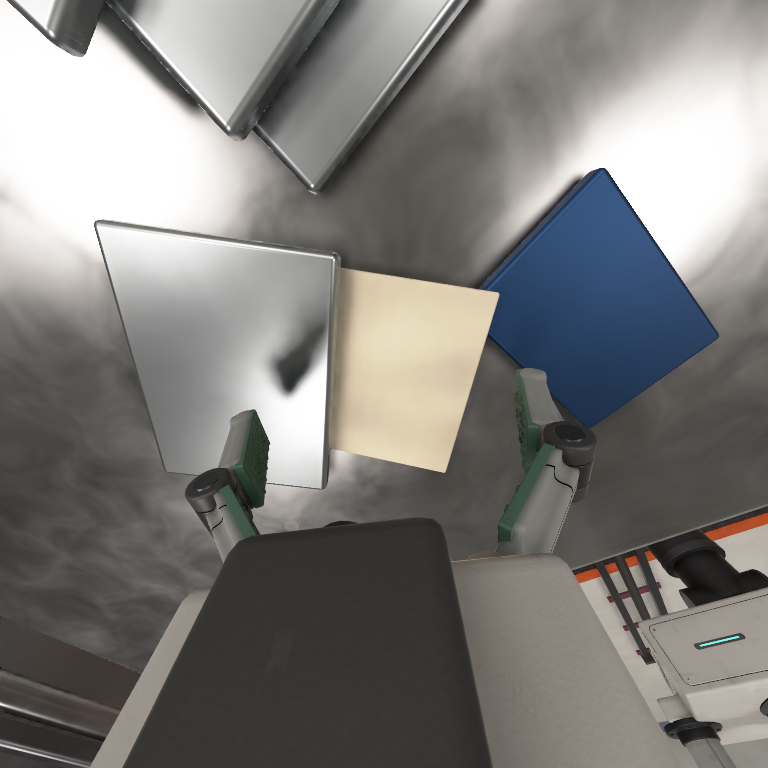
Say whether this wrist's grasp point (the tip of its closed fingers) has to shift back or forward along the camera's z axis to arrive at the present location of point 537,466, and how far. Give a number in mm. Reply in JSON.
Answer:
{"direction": "back", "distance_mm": 69}

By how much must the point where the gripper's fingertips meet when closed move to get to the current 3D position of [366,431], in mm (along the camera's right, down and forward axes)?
(-13, 21, 48)

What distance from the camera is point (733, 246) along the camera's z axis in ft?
0.521

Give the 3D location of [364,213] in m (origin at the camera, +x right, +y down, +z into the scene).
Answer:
(-0.010, -0.090, 0.151)

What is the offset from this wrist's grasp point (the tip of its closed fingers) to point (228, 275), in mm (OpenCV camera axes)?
(-83, -71, -7)

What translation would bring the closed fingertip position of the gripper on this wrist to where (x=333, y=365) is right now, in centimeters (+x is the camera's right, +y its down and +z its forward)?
(-3.2, -2.5, 1.9)

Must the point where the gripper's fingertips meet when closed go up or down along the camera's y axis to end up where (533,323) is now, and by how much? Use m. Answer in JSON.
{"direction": "up", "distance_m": 0.048}

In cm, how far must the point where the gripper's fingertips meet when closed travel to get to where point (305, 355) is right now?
5.7

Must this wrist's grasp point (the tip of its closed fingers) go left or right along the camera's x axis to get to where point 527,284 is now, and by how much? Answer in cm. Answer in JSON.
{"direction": "right", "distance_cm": 7.8}

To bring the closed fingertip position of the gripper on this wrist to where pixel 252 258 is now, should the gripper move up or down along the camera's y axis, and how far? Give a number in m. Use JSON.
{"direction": "up", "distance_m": 0.078}

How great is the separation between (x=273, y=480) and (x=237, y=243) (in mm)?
162

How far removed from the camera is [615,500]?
0.249 metres

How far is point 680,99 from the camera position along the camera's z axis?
0.430 feet

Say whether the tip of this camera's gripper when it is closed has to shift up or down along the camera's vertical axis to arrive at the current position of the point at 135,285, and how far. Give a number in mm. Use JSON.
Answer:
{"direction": "up", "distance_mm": 66}

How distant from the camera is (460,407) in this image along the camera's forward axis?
18.6 cm

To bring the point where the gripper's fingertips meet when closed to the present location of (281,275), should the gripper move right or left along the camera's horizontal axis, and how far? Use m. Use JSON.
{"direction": "left", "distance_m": 0.054}

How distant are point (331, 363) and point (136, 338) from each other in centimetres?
11.4

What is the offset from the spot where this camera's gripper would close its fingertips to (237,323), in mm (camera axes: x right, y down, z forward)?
(-84, -48, 5)

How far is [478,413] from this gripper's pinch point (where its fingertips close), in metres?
0.085

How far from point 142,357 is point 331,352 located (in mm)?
115
